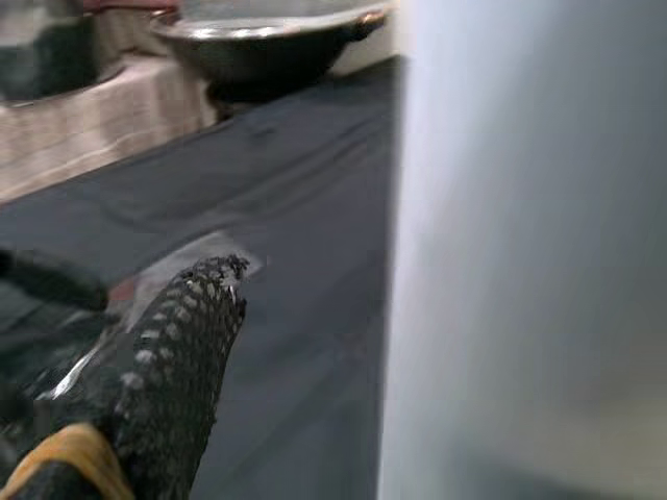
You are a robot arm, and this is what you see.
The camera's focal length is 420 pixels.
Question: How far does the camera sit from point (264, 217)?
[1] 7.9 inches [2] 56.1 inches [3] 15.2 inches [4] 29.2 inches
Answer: [3] 15.2 inches

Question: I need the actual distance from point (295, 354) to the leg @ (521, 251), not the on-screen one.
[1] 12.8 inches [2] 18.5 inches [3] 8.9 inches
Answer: [3] 8.9 inches

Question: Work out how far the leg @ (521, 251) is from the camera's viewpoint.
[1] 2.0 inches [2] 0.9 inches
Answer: [1] 2.0 inches

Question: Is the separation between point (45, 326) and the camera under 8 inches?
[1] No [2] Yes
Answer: [1] No

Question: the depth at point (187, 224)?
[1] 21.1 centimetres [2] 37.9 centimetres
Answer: [2] 37.9 centimetres

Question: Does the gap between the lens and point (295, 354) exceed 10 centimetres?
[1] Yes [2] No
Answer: [1] Yes

